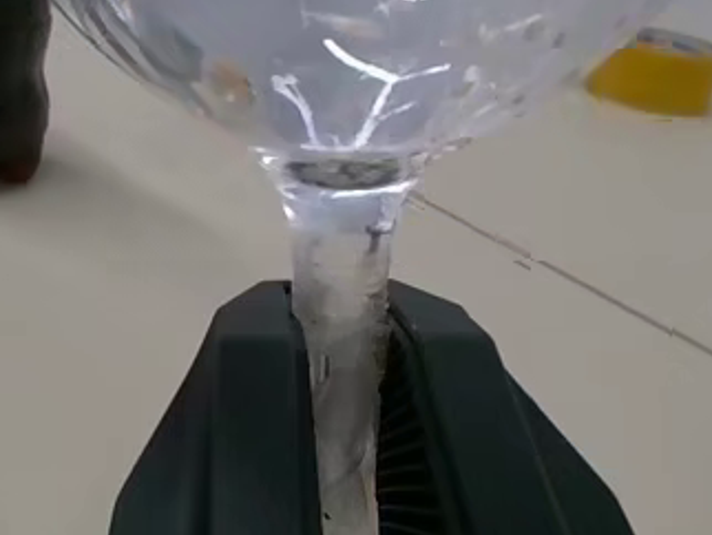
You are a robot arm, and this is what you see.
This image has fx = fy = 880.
Operator: distance camera the surface at (244,310)
Report lengths in inches. Number only.
Robot: 3.4
Operator: distance camera the surface at (693,334)
Report lengths in inches. Number only.
Robot: 12.8
Operator: distance camera the surface at (383,394)
Report lengths in inches. Number only.
Robot: 3.4
Operator: distance camera the surface at (618,281)
Report lengths in inches. Number only.
Robot: 13.9
Operator: distance camera the surface at (354,365)
Report lengths in inches. Number only.
Robot: 3.5
Operator: distance camera the surface at (443,350)
Report lengths in inches. Number only.
Robot: 3.2
Operator: How far is the surface at (427,151) from where the picture was taken in inches? Number only.
Robot: 3.4
Operator: What's the as-the-crow-flies distance from the surface at (244,310) to the surface at (618,281) in inches? Number only.
Robot: 11.4
